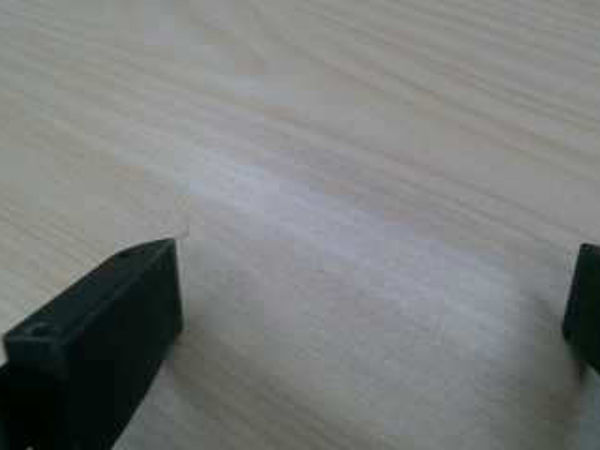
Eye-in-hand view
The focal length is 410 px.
**Question:** How much further away from here is the surface at (587,124) than the surface at (469,422)? Report lengths in centimetres.
**Answer:** 3.5 cm

**Question:** What's the length of the vector from the surface at (278,55) to the surface at (469,422)? Report lengths in centimetres.
**Answer:** 12.5 cm

**Question:** quick q: the surface at (79,143) under 6 cm from the cam?
**Answer:** No

**Question:** what is distance between the surface at (587,124) and the surface at (398,100)
Report lengths in centimetres.
**Answer:** 5.9 cm

**Question:** What depth would a depth sensor at the camera report for the surface at (278,55)? Report lengths in centimetres.
**Answer:** 14.2 cm

